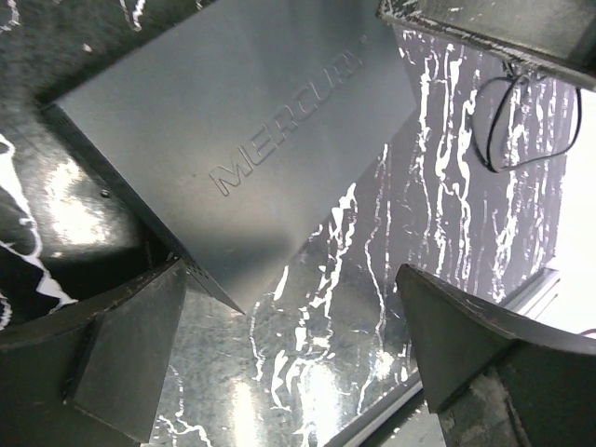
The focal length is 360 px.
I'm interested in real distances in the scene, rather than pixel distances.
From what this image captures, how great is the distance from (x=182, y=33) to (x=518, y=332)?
0.128 m

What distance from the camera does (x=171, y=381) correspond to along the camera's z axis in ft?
0.523

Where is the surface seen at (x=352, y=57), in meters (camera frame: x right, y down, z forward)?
(0.025, -0.081, 0.172)

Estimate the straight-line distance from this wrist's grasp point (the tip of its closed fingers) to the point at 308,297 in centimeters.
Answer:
6.7

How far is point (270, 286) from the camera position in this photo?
0.627ft

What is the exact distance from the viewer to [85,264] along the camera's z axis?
0.130 metres

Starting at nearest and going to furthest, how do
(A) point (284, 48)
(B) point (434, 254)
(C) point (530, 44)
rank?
(C) point (530, 44)
(A) point (284, 48)
(B) point (434, 254)

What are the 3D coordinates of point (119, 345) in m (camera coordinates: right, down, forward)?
(-0.046, 0.031, 0.093)

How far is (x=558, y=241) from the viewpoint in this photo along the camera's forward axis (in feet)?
2.067

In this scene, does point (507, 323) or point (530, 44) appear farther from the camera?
point (530, 44)

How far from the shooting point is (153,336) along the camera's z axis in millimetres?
114

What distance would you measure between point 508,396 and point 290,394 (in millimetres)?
159

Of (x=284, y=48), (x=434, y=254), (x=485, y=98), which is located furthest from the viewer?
(x=485, y=98)

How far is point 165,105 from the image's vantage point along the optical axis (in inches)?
4.59

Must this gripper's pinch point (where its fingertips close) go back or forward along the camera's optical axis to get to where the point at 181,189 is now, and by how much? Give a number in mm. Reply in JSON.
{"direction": "back", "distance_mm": 25}

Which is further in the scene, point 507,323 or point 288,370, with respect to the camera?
point 288,370

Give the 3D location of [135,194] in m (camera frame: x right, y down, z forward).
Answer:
(-0.052, -0.010, 0.115)

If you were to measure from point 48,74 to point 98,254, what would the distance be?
6.2 cm

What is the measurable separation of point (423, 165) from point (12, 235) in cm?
25.4

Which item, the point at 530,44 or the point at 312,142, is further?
the point at 312,142

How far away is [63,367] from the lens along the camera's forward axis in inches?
2.76

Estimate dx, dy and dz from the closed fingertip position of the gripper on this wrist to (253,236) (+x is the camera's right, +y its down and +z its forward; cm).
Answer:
(-1.7, -1.6, -0.2)

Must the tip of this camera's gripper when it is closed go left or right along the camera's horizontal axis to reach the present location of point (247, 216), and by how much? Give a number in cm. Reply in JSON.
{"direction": "left", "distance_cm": 1.9}

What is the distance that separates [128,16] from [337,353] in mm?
212

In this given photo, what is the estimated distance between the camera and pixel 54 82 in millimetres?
116

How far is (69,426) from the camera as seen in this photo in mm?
74

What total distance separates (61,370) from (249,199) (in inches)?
3.45
